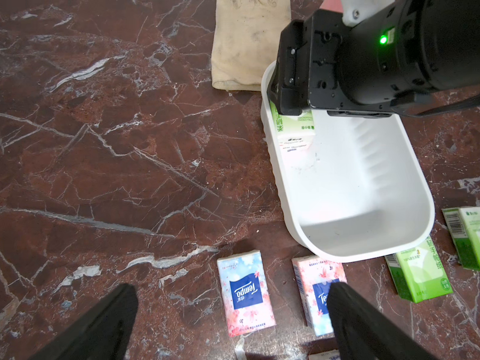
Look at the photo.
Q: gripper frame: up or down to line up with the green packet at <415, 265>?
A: Down
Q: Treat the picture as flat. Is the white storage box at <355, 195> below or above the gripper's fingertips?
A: Above
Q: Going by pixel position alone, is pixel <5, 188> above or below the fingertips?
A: Above
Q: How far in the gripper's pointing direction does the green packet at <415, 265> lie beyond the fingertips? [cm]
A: 10.8 cm
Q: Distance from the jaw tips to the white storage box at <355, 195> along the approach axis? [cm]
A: 18.4 cm
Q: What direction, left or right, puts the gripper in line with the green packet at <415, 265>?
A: Right
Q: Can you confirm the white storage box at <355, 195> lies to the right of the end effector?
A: Yes
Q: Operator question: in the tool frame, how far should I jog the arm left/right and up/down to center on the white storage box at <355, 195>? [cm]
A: Right: 17.8 cm; down: 6.1 cm
